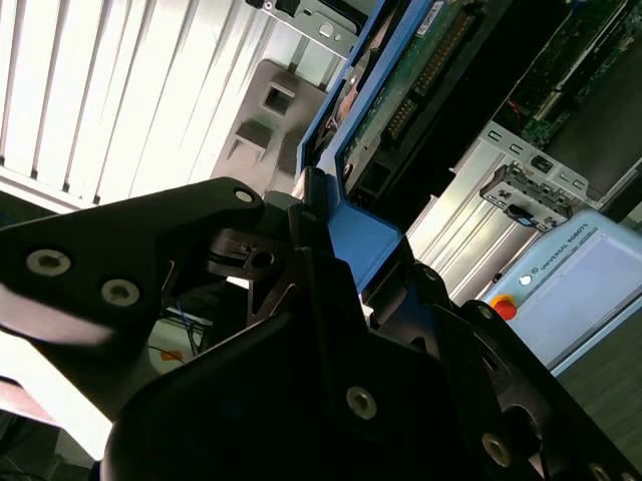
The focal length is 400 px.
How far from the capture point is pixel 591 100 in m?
0.433

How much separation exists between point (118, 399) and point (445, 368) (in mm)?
62

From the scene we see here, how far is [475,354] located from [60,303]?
85 mm

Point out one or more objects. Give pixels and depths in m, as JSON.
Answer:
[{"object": "disk", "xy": [402, 91], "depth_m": 0.130}]

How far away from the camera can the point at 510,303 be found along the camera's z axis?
0.547 m

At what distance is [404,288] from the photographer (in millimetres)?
126

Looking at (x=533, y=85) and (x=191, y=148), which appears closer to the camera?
(x=533, y=85)

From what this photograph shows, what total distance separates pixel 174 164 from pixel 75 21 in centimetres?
17.9

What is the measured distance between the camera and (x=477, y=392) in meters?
0.081

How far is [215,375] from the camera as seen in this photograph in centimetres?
6.5

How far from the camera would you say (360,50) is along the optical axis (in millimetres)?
219

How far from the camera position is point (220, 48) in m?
0.435

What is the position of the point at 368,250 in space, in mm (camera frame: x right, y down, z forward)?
(16, 4, 134)

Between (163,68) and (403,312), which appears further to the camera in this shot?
(163,68)

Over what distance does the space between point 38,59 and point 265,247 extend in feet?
1.616

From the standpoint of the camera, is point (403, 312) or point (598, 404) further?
point (598, 404)

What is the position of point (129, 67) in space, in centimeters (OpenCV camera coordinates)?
(-21.5, -19.3, 44.4)

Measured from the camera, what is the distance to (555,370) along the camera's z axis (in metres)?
0.650
